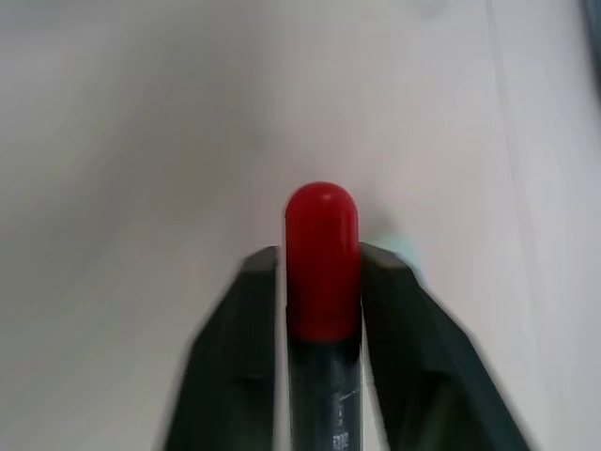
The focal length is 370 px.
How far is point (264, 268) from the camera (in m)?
0.083
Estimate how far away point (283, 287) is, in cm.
10.5
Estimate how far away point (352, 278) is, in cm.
8.4
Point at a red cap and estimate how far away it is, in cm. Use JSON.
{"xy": [322, 223], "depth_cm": 8.2}
